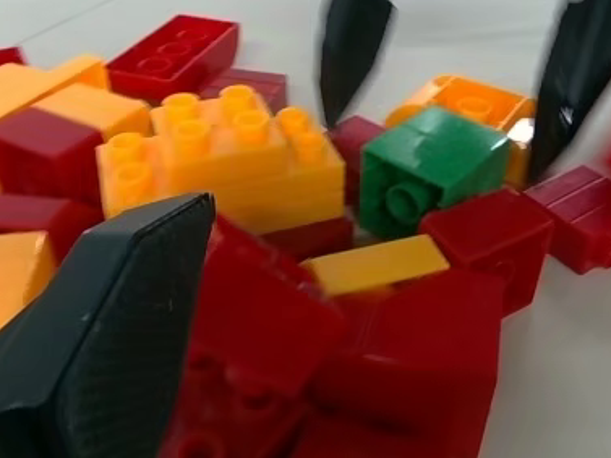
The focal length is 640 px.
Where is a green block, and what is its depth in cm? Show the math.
Location: (441, 159)
Opposite edges: (360, 203), (493, 131)
Size in the image = sqrt((493 - 360)^2 + (203 - 131)^2) = 151 px
Real size ≈ 4.2 cm
Distance from the camera = focal length * real size / size in the image = 640 * 4.2 / 151 = 17.8 cm
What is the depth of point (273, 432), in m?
0.105
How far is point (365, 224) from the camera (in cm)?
18.2
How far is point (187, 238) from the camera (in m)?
0.089
